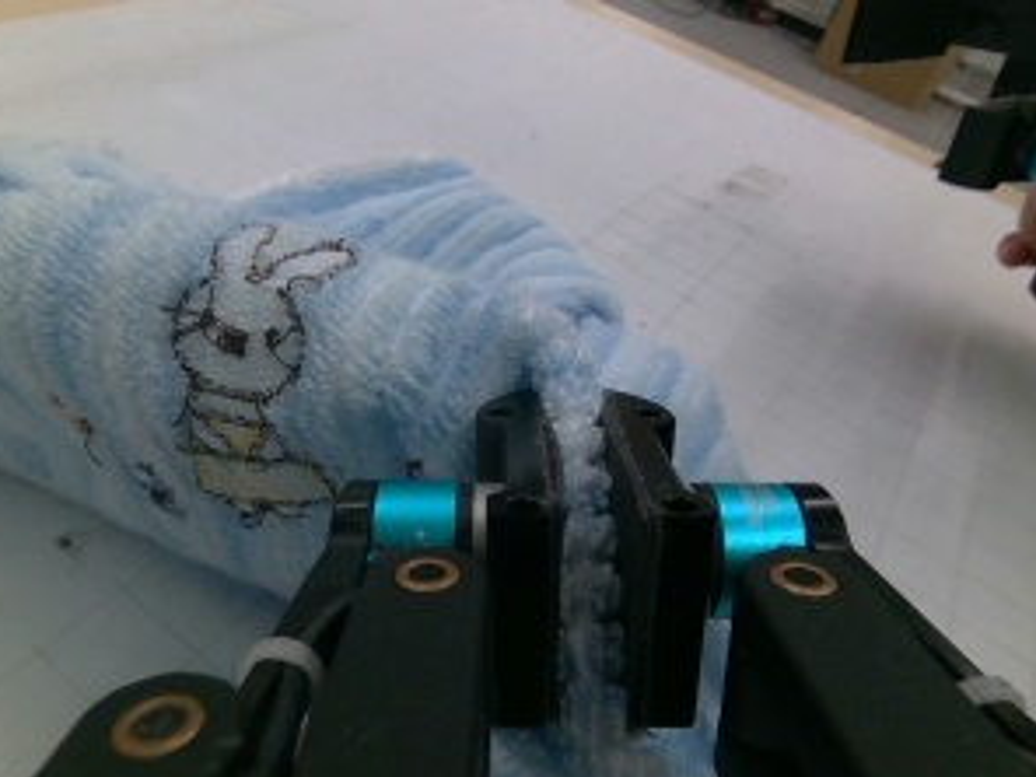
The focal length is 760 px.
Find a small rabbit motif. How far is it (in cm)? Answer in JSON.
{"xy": [239, 320], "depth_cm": 13.1}
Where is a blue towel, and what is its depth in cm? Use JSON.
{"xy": [187, 355], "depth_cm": 13.2}
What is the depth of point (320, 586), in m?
0.078
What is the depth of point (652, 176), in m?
0.369
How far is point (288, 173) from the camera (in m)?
0.297
